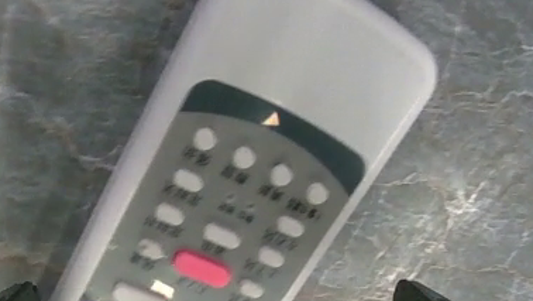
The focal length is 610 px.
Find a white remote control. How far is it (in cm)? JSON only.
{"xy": [298, 79], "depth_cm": 12.8}
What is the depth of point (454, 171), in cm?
16.0
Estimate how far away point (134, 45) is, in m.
0.136
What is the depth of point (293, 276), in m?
0.150
